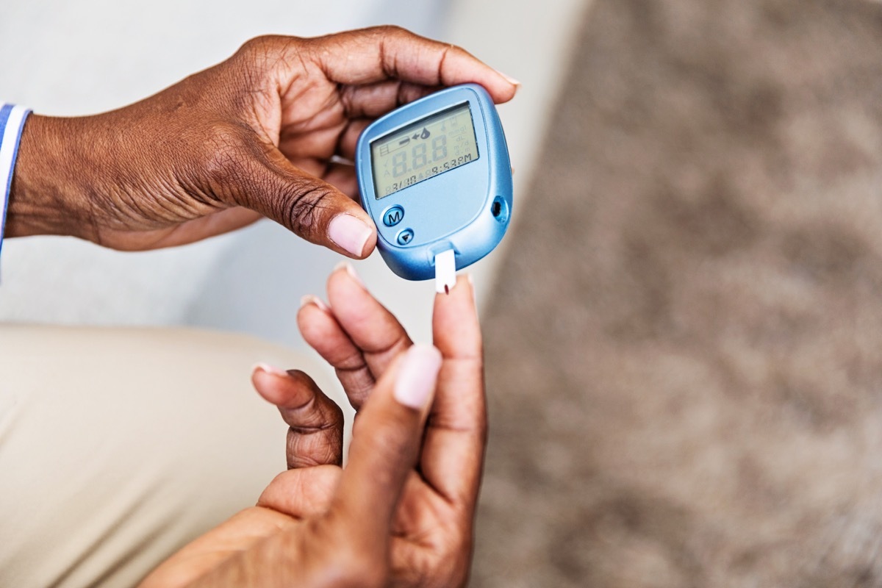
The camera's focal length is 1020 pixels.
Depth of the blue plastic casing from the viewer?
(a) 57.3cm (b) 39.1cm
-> (b) 39.1cm
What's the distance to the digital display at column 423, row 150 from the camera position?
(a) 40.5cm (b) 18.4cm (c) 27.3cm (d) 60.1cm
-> (a) 40.5cm
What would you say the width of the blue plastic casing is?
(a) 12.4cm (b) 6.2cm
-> (b) 6.2cm
